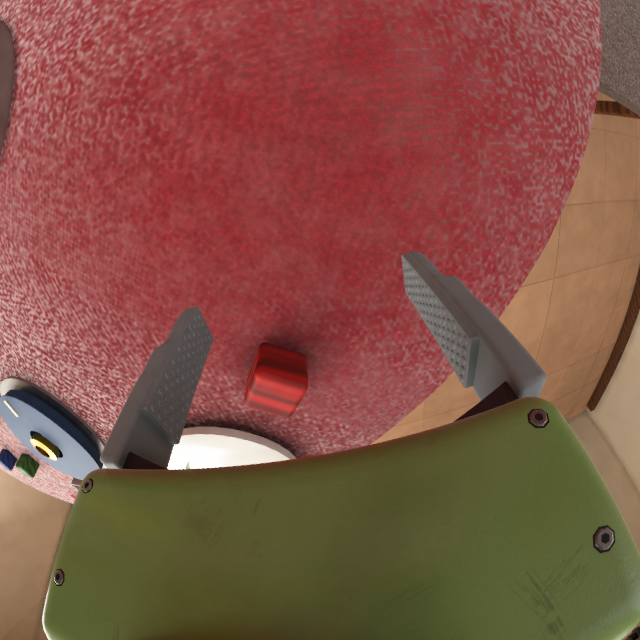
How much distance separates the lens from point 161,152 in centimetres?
18.2

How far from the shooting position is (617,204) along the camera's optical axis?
3.028 ft

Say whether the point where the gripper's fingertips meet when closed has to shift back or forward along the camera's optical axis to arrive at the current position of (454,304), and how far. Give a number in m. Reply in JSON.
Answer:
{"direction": "back", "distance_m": 0.053}

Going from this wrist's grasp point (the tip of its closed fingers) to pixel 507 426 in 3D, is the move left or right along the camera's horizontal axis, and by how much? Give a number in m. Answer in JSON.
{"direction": "right", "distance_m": 0.041}

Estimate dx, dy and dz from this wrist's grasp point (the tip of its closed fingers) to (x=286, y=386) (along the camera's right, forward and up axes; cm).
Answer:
(-1.9, 10.4, -6.8)

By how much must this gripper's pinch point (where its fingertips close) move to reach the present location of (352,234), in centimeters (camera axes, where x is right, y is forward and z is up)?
(3.6, 8.7, 5.9)

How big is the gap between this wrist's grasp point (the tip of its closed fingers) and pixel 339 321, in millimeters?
135

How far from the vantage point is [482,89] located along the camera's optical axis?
6.46 inches

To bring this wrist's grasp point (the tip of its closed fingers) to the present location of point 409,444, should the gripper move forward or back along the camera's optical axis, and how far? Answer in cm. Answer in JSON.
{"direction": "back", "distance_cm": 10.1}

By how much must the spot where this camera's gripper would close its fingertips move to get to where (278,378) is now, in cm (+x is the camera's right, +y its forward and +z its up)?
(-2.6, 10.2, -6.1)

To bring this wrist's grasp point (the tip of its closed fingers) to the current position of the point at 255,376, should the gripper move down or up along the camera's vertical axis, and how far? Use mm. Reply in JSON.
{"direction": "down", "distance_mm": 59}

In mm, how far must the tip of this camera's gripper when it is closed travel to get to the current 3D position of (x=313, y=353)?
156

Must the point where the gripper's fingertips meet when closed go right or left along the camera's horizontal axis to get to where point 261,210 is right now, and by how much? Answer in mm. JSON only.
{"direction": "left", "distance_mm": 36}

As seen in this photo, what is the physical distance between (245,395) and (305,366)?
2.47 inches

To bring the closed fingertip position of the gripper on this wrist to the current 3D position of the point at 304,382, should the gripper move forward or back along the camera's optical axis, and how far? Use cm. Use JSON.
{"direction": "forward", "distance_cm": 11.1}

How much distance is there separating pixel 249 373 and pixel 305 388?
2.55 inches

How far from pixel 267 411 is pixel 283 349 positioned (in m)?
0.062

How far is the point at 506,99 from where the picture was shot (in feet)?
0.547

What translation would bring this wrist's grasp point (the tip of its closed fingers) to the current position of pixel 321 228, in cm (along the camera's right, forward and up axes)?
(1.1, 8.3, 6.3)

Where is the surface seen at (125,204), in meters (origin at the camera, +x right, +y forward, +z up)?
(-0.166, 0.200, 0.098)
